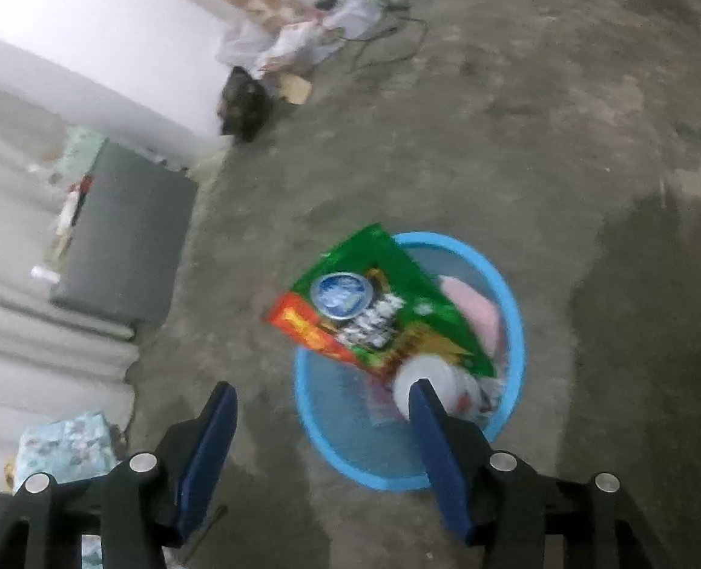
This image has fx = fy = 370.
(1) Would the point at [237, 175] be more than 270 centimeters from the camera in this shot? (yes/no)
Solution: No.
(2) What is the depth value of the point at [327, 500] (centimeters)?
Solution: It's about 55.7 centimeters away.
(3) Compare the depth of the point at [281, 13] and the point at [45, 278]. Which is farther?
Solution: I'd go with the point at [281, 13].
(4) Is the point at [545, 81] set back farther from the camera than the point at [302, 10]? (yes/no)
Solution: No.
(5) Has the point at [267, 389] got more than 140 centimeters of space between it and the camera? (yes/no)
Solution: No.
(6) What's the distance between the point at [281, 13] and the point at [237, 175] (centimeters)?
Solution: Straight line: 61.1 centimeters.
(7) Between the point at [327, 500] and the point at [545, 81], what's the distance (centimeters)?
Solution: Estimated: 83.1 centimeters.
